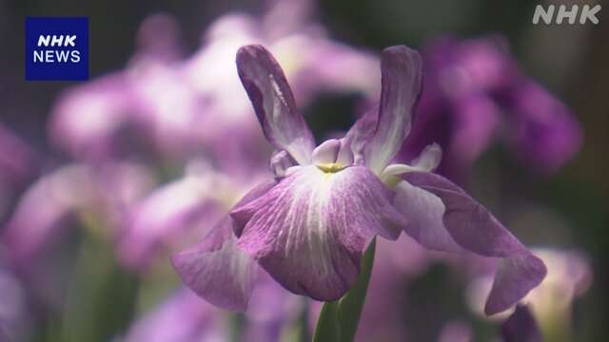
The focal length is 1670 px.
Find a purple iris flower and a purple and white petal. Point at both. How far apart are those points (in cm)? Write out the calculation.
Purple iris flower: at (343, 199), depth ≈ 57.3 cm
Purple and white petal: at (317, 228), depth ≈ 56.8 cm
Difference across the image ≈ 1.3 cm
Depth difference = 57.3 − 56.8 = 0.5 cm
Straight-line distance = √(difference across the image² + depth difference²) = √(1.3² + 0.5²) = 1.4 cm
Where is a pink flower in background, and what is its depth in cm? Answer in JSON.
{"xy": [487, 110], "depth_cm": 73.3}
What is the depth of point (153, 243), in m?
0.735
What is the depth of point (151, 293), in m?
0.750
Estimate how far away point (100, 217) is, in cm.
76.6
